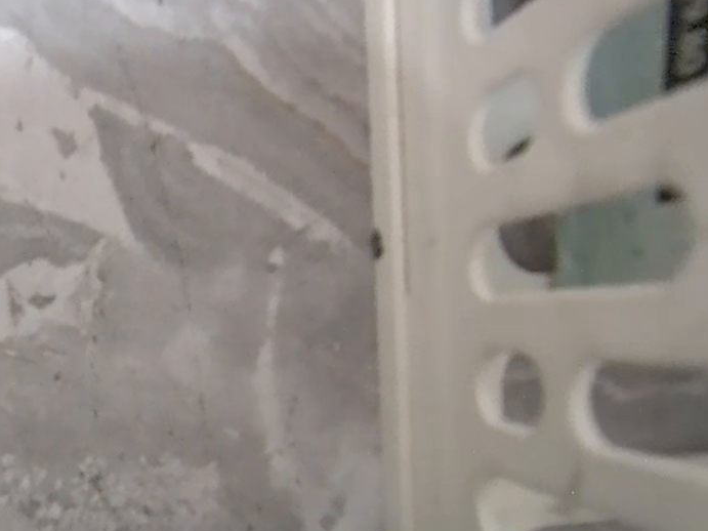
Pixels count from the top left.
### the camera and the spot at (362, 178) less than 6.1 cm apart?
No.

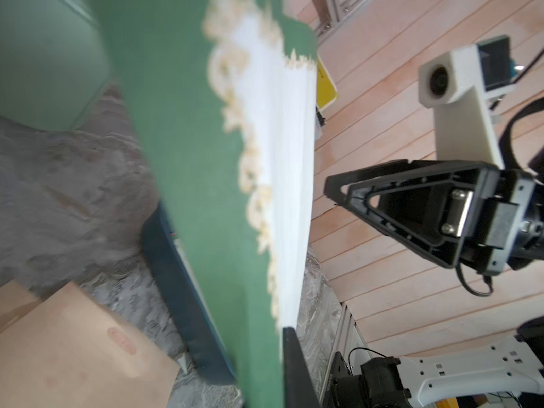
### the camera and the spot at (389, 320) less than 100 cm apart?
Yes.

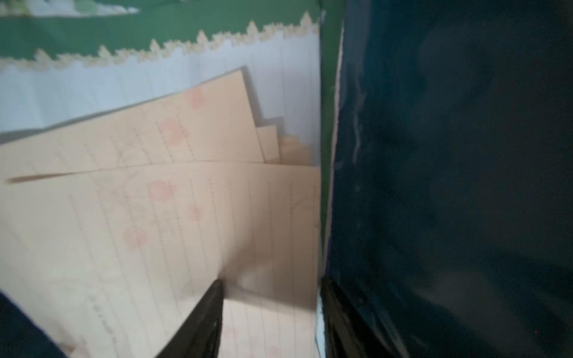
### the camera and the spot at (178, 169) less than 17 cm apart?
Yes.

